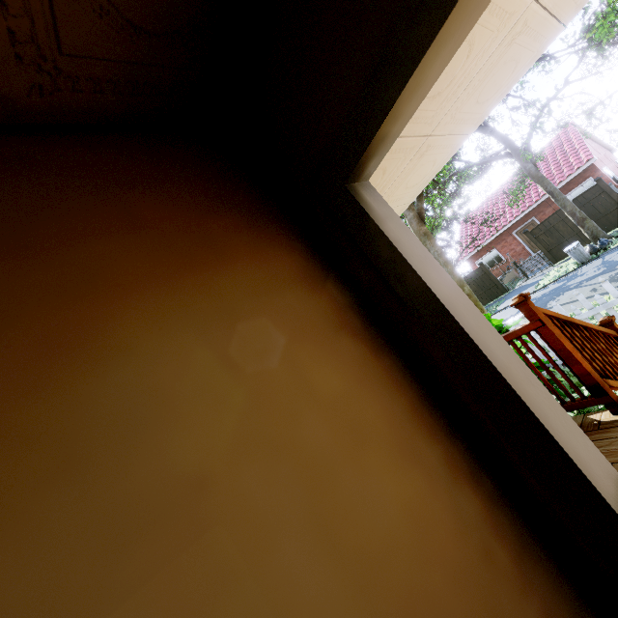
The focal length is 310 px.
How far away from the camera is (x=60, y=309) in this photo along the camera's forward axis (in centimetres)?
80

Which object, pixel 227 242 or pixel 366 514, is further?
pixel 227 242

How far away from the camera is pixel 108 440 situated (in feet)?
2.31

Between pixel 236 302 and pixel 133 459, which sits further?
pixel 236 302

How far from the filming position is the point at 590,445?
100cm

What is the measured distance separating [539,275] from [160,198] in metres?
22.5

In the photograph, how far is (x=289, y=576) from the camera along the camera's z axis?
0.72 metres

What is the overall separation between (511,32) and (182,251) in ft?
9.49

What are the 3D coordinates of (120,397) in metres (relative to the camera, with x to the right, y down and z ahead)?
(-0.46, 0.22, 0.75)

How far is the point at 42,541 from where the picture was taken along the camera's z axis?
0.59 metres

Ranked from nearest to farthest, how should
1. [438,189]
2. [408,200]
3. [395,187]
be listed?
[395,187] < [408,200] < [438,189]

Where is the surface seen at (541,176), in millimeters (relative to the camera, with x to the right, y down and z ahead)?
(11315, -6469, 15055)

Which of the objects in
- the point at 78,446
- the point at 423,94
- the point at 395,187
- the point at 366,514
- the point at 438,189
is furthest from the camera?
the point at 438,189

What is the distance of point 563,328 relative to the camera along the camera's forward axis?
2805 millimetres

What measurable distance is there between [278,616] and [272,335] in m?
0.68

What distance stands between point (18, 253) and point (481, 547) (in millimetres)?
1575

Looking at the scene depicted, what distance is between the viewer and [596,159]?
61.4 feet

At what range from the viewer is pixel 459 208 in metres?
17.5

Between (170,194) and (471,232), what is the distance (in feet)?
101

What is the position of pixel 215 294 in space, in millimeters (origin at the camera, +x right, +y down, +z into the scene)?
(-302, -45, 1003)

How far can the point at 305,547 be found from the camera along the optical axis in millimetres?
759

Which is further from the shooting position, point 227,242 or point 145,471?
point 227,242

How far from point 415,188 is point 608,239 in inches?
601
